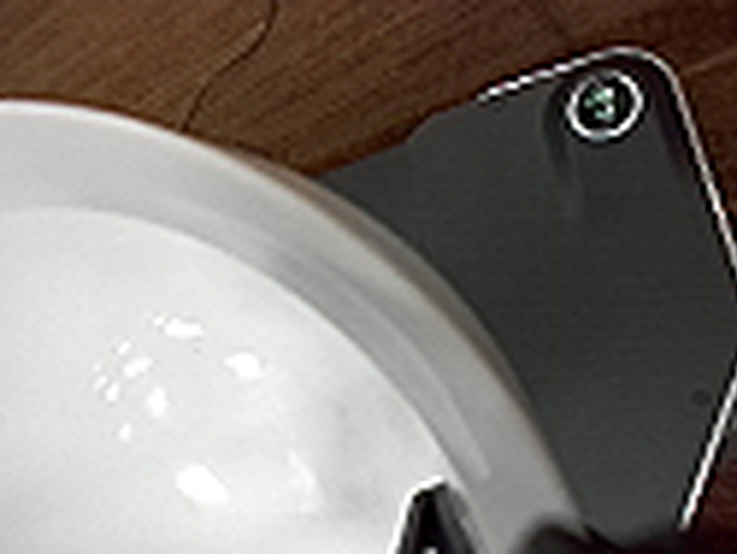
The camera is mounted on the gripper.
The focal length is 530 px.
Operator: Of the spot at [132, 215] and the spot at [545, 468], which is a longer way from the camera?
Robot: spot at [132, 215]
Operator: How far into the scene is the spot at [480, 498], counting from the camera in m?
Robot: 0.119
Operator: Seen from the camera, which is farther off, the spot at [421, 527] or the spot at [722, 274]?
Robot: spot at [722, 274]
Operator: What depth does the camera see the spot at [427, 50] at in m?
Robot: 0.790
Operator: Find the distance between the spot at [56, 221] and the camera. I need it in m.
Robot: 0.150
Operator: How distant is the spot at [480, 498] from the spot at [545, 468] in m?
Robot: 0.019
